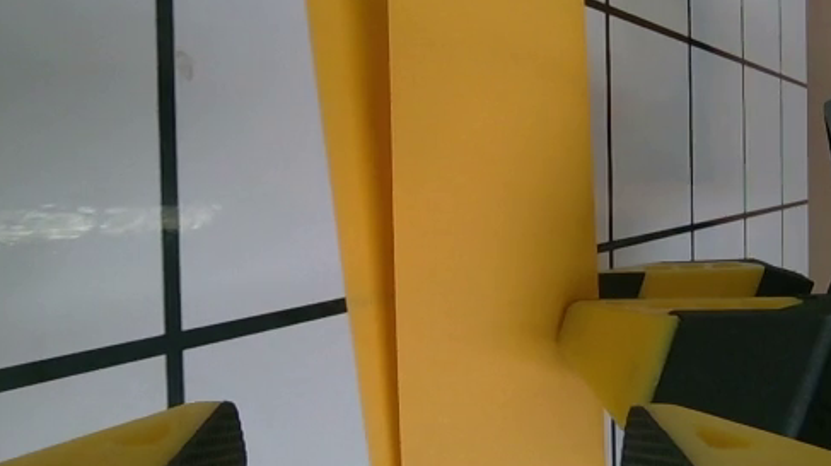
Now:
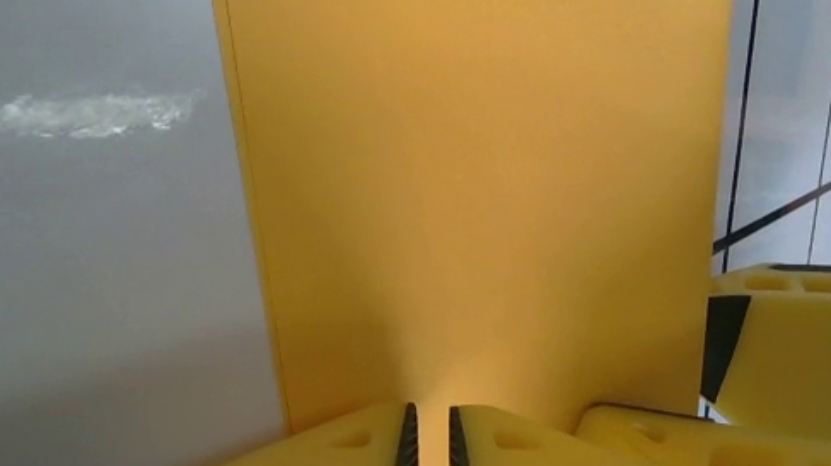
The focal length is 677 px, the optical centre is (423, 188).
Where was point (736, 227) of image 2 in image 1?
[617, 238]
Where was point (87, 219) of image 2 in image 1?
[273, 159]
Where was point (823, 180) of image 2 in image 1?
[695, 220]
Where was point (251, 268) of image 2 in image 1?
[331, 195]
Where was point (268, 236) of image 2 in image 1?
[338, 181]
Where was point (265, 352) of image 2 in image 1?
[337, 238]
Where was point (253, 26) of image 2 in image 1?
[332, 86]
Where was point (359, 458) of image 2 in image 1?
on the gripper
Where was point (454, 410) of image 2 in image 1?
on the gripper
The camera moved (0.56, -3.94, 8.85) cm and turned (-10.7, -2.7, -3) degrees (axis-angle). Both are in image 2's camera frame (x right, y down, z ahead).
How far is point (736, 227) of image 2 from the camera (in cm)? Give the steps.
In image 1: (617, 238)
Lens distortion: small
Without the rotation = (617, 238) rotated by (10.7, 2.7, 3) degrees = (653, 122)
Disparity in y = 122 - 227 = -105 px
Pixels from centre = 122 - 188 = -66 px
Depth = (focal length * move down - pixels from centre * move ahead) / disparity = (677 * (-3.94) - (-66) * 8.85) / (-105) = (-2667.38 - (-584.1)) / (-105) = -2083.28 / (-105) = 19.8 cm
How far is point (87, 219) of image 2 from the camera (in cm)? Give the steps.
In image 1: (273, 159)
Lens distortion: small
Without the rotation = (273, 159) rotated by (10.7, 2.7, 3) degrees = (308, 23)
Disparity in x = 308 - 87 = 221 px
Pixels from centre = 308 - 423 = -115 px
Depth = (focal length * move right - pixels from centre * move ahead) / disparity = (677 * 0.56 - (-115) * 8.85) / 221 = (379.12 - (-1017.75)) / 221 = 1396.87 / 221 = 6.3 cm
